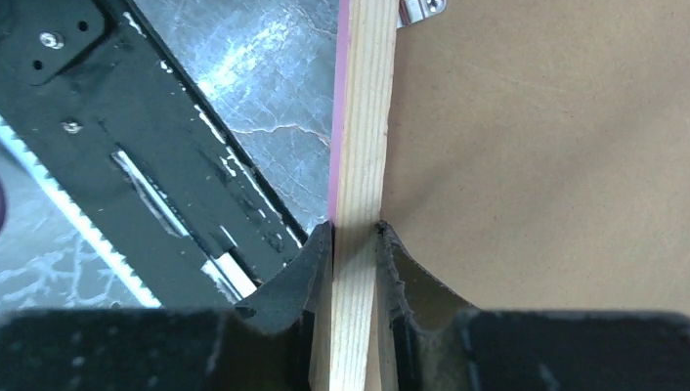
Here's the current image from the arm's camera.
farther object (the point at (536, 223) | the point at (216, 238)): the point at (216, 238)
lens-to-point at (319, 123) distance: 27.1 cm
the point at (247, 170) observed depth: 28.5 cm
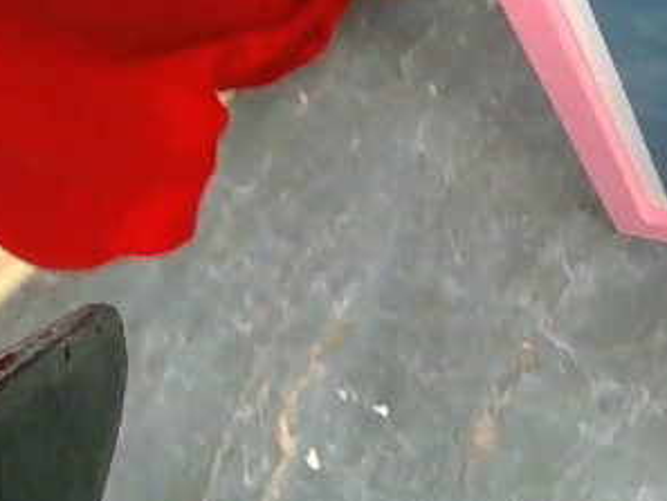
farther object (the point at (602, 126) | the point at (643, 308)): the point at (643, 308)
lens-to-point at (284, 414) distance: 54.8 cm
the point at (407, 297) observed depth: 53.0 cm
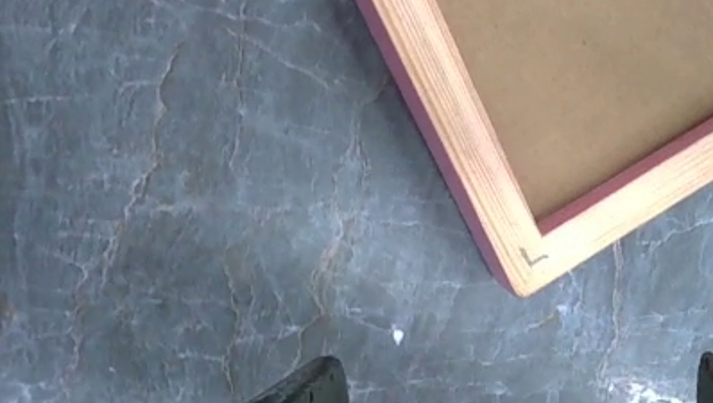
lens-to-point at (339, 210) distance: 23.5 cm
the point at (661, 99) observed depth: 23.9 cm
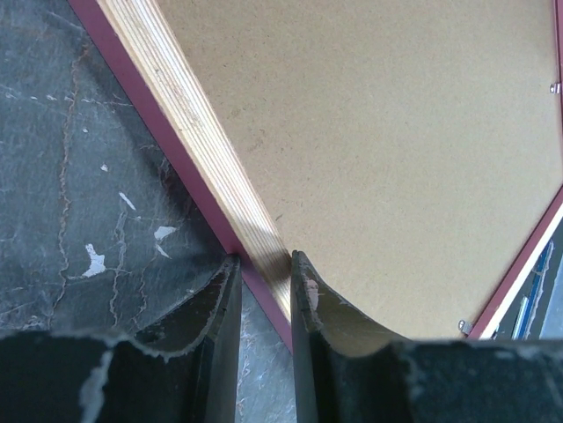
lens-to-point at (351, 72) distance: 17.5 cm
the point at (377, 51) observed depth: 18.3 cm
